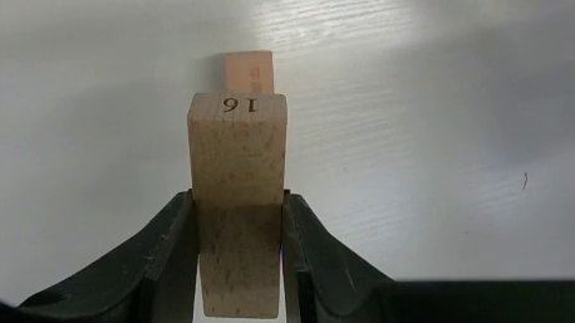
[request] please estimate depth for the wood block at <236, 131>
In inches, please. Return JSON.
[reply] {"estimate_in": 4.7}
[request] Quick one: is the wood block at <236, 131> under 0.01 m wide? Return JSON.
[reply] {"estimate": false}
